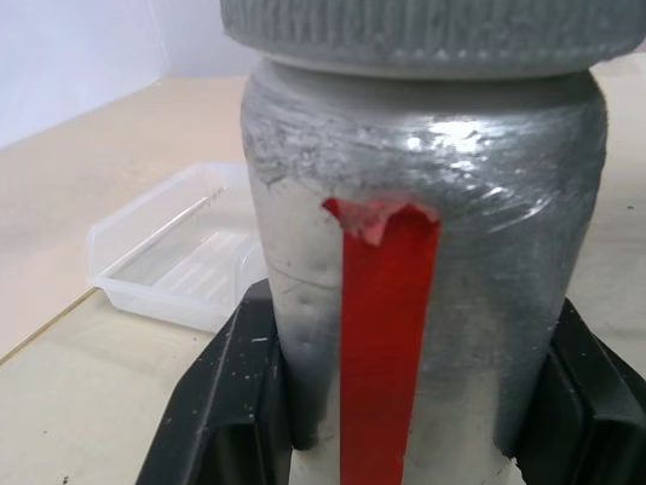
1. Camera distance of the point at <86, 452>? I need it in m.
approximately 0.186 m
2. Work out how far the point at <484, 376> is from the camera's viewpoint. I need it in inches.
approximately 2.4 in
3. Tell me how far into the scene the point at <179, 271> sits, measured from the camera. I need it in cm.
approximately 28.7 cm
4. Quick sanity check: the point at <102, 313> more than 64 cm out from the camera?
no
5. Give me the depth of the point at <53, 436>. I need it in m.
approximately 0.196 m
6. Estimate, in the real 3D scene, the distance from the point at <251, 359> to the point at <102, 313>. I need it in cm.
approximately 23.0 cm
